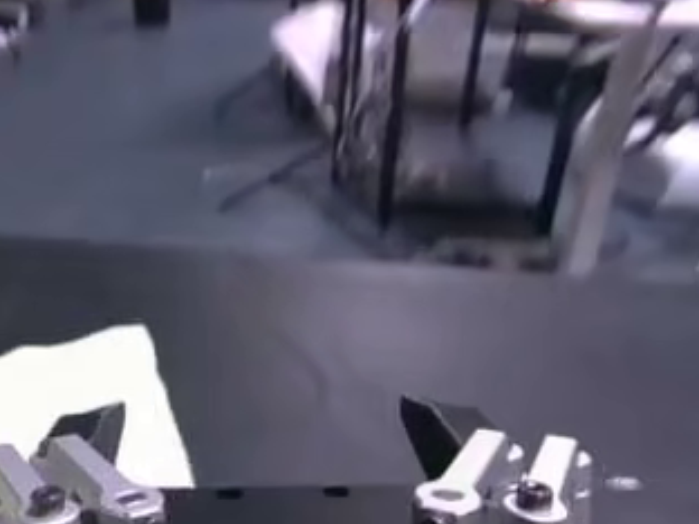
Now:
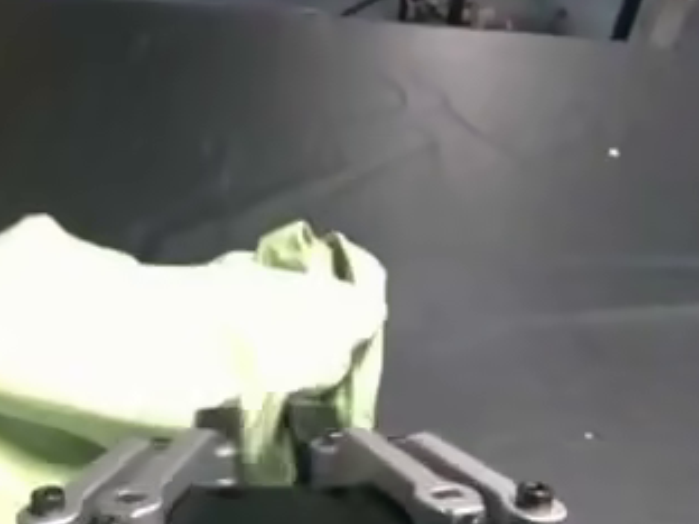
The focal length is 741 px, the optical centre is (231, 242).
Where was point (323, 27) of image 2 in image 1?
[220, 270]
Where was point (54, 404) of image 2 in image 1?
out of view
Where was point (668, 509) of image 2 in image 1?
out of view
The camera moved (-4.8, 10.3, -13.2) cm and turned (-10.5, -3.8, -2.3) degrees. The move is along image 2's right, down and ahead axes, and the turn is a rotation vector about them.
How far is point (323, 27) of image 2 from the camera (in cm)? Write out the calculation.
Same point in image 1: (220, 270)
Lens distortion: small
Corrected for the turn = (220, 270) rotated by (10.5, 3.8, 2.3) degrees = (271, 134)
Disparity in y = 134 - 27 = 107 px
Pixels from centre = 134 - 242 = -108 px
Depth = (focal length × move down - pixels from centre × move ahead) / disparity = (741 × 10.3 - (-108) × (-13.2)) / 107 = (7632.3 - 1425.6) / 107 = 6206.7 / 107 = 58.0 cm
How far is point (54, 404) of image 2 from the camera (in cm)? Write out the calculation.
Same point in image 1: out of view, so can't triangulate
Estimated depth ≈ 26.3 cm
